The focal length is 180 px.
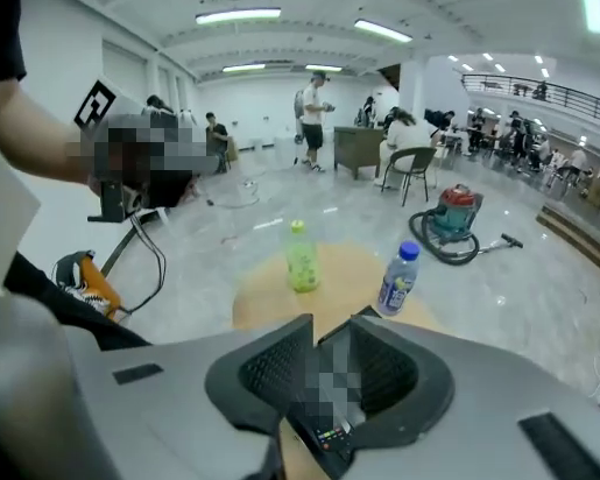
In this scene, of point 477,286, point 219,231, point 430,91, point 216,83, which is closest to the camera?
point 477,286

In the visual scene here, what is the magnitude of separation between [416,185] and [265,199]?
2.171 meters

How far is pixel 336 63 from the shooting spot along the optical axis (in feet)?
11.900

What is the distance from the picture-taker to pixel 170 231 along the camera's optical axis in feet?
6.064

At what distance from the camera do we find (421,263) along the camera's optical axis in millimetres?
1067

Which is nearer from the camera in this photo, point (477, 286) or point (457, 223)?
point (477, 286)

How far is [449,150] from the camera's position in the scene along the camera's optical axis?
8.868ft

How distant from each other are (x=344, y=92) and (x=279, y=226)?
5749 millimetres

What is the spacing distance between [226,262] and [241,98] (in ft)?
18.743

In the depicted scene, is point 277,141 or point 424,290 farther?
point 277,141

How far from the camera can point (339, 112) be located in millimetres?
4958

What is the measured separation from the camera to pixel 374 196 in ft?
6.518

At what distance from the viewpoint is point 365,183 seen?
2333 mm

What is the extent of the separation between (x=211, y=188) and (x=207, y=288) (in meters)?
2.276

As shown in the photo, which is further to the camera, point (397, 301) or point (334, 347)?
point (397, 301)

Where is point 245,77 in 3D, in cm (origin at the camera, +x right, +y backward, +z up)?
(-189.0, -414.1, 489.0)

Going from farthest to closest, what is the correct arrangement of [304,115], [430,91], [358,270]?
[430,91] → [304,115] → [358,270]

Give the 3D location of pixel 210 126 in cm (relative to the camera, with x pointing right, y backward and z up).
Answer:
(-190.6, -306.6, 224.9)

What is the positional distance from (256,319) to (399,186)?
2.351m

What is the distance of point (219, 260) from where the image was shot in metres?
1.370

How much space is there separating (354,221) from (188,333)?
1520 millimetres

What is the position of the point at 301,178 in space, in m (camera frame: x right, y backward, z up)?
(0.003, -2.722, 0.976)

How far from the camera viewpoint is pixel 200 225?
1857 millimetres
